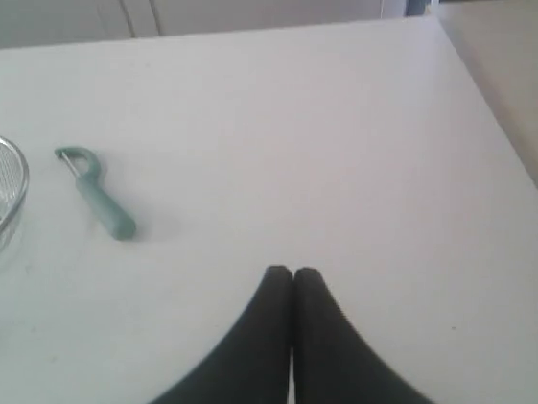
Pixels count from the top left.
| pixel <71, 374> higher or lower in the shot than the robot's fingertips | lower |
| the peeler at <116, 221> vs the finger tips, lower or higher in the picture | higher |
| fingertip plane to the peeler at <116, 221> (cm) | 30.2 |
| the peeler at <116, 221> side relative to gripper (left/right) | left |
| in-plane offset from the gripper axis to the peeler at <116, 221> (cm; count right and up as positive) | -16.1, -12.1 |
